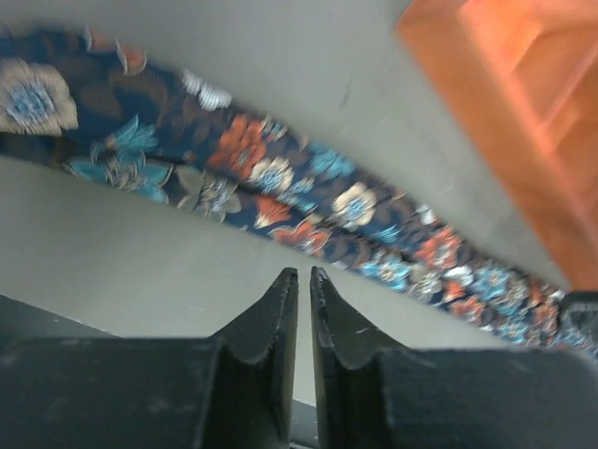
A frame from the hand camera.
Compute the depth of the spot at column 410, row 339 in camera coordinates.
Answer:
275 millimeters
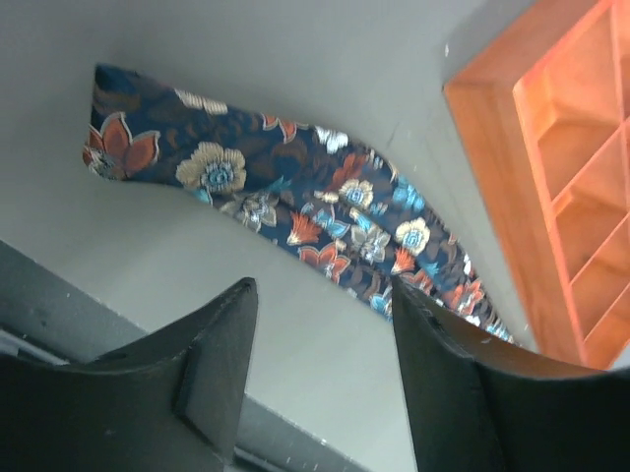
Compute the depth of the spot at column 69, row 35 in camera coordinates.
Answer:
138 millimeters
